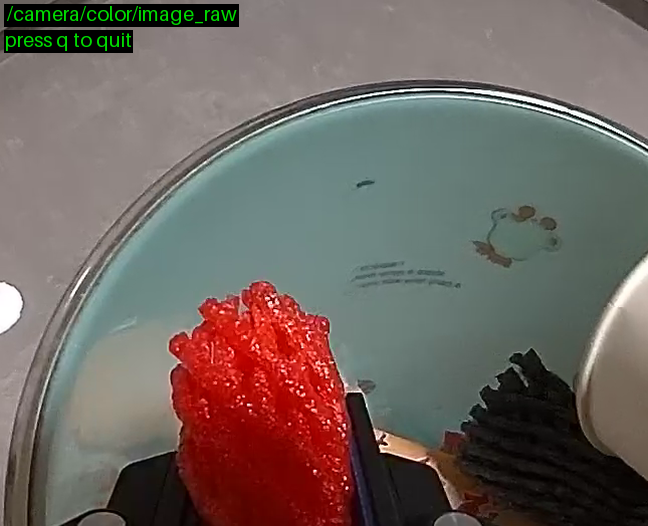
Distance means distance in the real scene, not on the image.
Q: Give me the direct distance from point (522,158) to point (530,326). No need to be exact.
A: 3 inches
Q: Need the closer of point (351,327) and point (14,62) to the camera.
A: point (351,327)
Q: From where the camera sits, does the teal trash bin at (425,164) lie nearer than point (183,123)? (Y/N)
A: Y
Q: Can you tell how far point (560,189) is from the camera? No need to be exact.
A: 8 inches
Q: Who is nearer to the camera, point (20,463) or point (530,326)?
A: point (20,463)
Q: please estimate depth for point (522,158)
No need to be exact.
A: 8 inches
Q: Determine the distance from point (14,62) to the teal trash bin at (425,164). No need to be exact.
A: 42 inches
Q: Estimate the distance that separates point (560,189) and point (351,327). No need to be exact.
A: 4 inches
